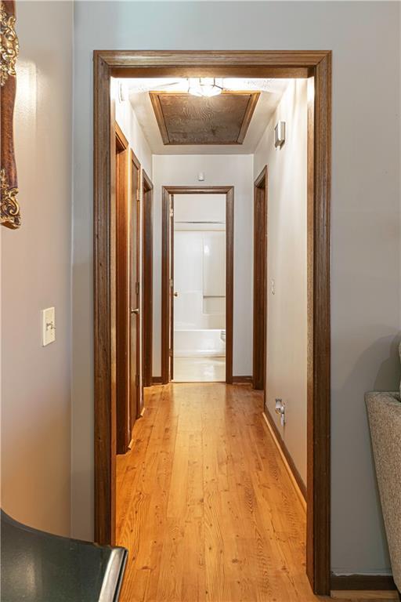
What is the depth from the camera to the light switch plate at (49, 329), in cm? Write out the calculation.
Edge pixels: (48, 307), (48, 345)
True span across the view ≈ 12.1 cm
Apparent span = 345 − 307 = 38 px
Focal length ≈ 460 px
Depth = focal length × true span / apparent span = 460 × 12.1 / 38 = 146.5 cm
